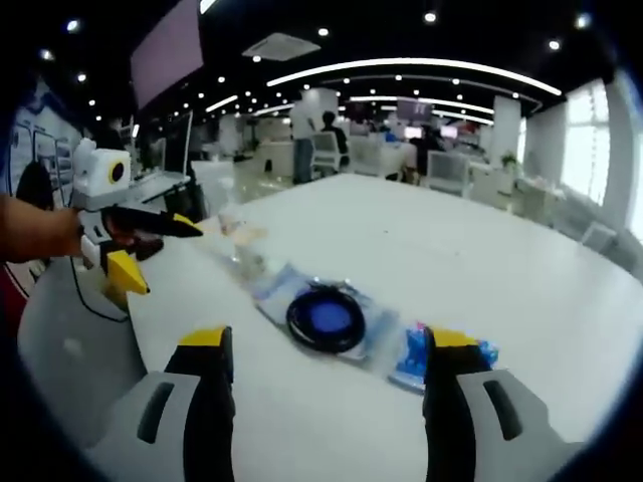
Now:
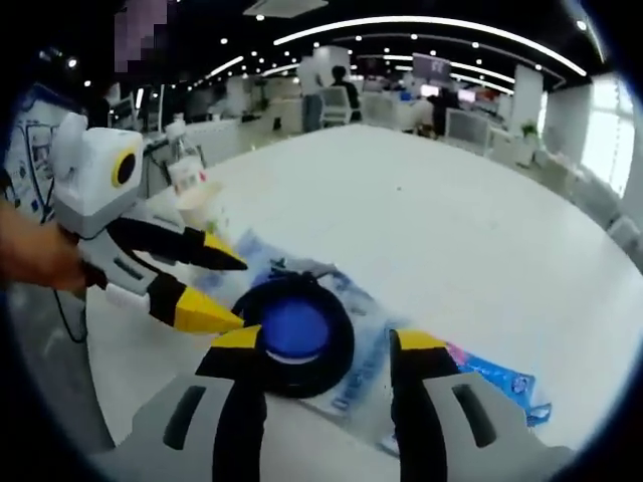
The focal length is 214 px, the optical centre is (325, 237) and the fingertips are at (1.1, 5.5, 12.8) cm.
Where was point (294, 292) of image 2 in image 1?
[326, 297]
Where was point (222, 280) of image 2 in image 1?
[273, 294]
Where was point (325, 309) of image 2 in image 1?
[347, 306]
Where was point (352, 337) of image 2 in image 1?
[364, 318]
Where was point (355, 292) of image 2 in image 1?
[361, 297]
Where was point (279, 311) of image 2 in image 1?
[318, 308]
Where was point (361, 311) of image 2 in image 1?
[366, 306]
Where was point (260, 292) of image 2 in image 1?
[303, 298]
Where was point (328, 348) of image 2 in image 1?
[350, 327]
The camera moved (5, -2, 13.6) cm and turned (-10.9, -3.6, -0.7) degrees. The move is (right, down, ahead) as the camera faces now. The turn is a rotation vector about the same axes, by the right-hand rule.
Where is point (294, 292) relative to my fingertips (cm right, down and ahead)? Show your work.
Same point in image 1: (326, 297)
Lens distortion: small
With the camera's turn undone = (326, 297) rotated by (10.9, 3.6, 0.7) degrees = (339, 255)
Shift in x = 339 - 294 = 45 px
Pixels from centre = 339 - 325 = 14 px
Depth = (focal length * move right - pixels from centre * move ahead) / shift = (214 * 5 - 14 * 13.6) / 45 = (1070 - 190.4) / 45 = 879.6 / 45 = 19.5 cm
Right of the camera ≈ -2.9 cm
Down from the camera ≈ 5.3 cm
Offset = (right, down, depth) - fingertips = (-2.9, 5.3, 19.5) - (1.1, 5.5, 12.8) = (-4.0, -0.2, 6.7) cm
Would the fingertips close on that exact spot? no
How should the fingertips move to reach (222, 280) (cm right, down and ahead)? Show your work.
Same point in image 1: (273, 294)
Lens distortion: too large to triangulate
Depth by eye ≈ 21.4 cm
Right of the camera ≈ -11.5 cm
Down from the camera ≈ 4.8 cm
Offset = (right, down, depth) - fingertips = (-11.5, 4.8, 21.4) - (1.1, 5.5, 12.8) = (-12.6, -0.7, 8.6) cm
Would the fingertips close on that exact spot? no
